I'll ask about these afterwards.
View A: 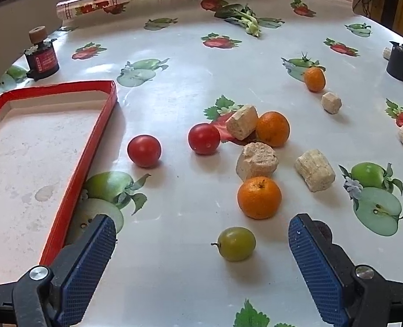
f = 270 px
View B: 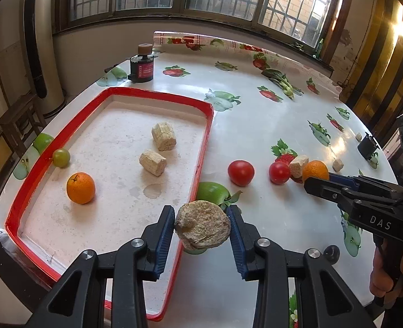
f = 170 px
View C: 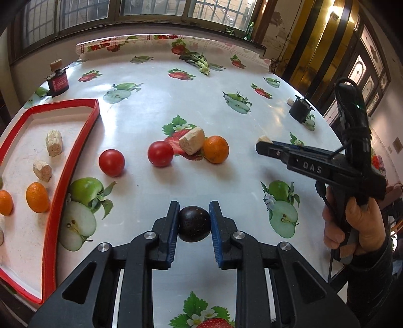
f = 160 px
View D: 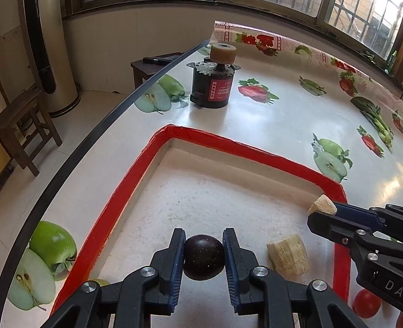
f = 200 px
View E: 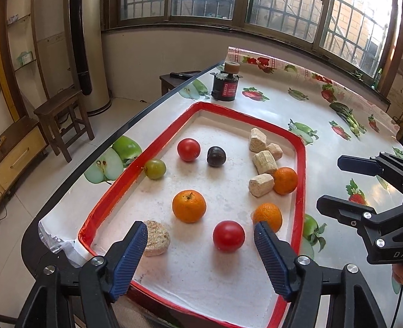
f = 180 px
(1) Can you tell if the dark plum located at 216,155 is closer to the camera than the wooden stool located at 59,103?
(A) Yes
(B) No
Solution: (A)
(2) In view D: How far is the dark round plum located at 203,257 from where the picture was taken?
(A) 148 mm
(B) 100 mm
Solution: (B)
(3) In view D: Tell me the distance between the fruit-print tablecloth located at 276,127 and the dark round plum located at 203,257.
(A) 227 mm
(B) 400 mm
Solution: (A)
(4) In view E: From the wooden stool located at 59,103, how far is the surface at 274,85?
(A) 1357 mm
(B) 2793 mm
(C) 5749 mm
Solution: (A)
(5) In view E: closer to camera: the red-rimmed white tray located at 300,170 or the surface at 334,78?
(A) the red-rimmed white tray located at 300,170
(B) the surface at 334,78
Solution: (A)
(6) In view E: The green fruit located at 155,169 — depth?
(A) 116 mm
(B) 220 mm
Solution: (B)
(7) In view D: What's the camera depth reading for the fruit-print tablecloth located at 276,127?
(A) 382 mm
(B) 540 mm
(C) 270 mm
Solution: (C)
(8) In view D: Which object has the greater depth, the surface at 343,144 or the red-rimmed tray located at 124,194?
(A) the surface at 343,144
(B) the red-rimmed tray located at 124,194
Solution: (A)
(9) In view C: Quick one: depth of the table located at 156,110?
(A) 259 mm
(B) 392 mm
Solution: (A)
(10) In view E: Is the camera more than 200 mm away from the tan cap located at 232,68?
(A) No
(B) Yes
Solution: (B)
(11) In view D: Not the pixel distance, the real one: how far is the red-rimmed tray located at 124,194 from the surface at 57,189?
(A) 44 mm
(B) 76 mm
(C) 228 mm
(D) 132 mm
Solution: (B)
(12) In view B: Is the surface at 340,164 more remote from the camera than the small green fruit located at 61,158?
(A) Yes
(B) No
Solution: (A)
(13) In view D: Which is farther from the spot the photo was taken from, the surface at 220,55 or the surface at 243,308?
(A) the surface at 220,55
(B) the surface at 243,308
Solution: (A)
